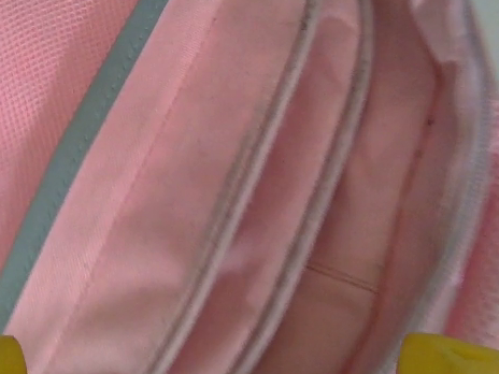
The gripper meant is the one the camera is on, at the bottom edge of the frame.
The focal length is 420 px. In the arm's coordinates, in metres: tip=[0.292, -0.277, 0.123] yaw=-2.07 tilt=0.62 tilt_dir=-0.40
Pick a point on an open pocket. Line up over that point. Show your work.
Open pocket: pixel (224, 223)
Spot straight below the gripper: (218, 334)
Offset right in the image ≈ 0.003 m
Offset up in the image ≈ 0.032 m
Image right, in the arm's axes = (cos(yaw), sin(yaw)) = (cos(-2.07), sin(-2.07)) = (-0.479, -0.878)
Image up, in the arm's axes = (-sin(yaw), cos(yaw)) = (0.878, -0.479)
Move = offset right × image right + offset up × image up = 0.003 × (-0.479, -0.878) + 0.032 × (0.878, -0.479) = (0.027, -0.018) m
New position = tip + move = (0.292, -0.277) + (0.027, -0.018) = (0.319, -0.295) m
Distance to move = √(0.027² + (-0.018)²) = 0.032 m
Lined up already (within 0.02 m)? 0.032 ≥ 0.02, so no
